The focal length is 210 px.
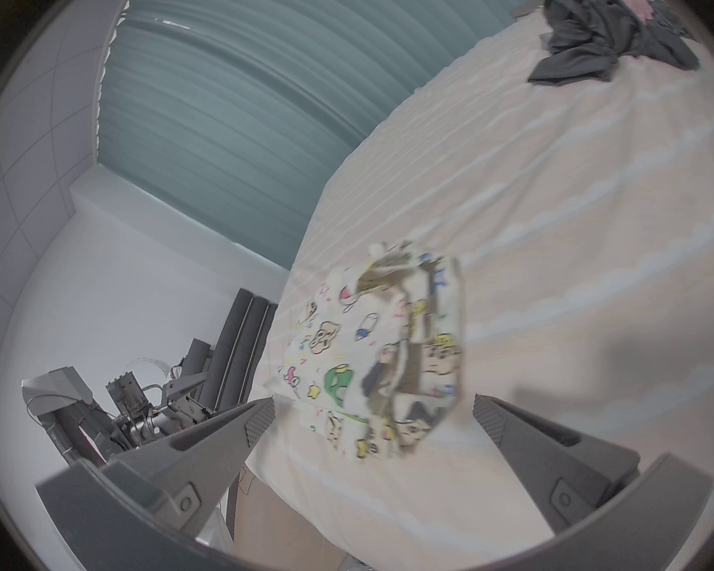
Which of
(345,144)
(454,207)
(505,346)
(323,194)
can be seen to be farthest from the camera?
(345,144)

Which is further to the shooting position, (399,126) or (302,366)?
(399,126)

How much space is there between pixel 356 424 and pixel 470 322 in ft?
0.435

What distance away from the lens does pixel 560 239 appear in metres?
0.119

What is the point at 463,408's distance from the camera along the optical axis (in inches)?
4.93

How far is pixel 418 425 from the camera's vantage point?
0.135 meters

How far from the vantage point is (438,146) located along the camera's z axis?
0.343 meters

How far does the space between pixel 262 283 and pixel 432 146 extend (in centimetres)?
217.1

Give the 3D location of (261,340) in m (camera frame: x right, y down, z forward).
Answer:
(-0.928, 0.526, 1.922)

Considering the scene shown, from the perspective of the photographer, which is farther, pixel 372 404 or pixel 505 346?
pixel 372 404

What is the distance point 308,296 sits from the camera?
508 mm

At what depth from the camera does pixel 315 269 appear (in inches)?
22.21

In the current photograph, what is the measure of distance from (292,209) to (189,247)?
111.0cm

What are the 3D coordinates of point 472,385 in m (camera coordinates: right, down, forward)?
(0.083, 0.072, 0.130)

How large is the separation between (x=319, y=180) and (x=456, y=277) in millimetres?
1655

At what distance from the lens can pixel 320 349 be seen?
24.7 centimetres

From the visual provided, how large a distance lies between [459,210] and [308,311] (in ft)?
0.872

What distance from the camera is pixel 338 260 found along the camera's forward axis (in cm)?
46.3

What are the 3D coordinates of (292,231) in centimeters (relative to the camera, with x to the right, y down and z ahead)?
(-63.3, -53.3, 201.1)

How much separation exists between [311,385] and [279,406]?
0.647 ft

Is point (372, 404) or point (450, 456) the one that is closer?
point (450, 456)

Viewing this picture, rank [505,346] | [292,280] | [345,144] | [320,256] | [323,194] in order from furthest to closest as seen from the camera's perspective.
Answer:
[345,144]
[323,194]
[292,280]
[320,256]
[505,346]

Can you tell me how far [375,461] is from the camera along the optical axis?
0.499 feet
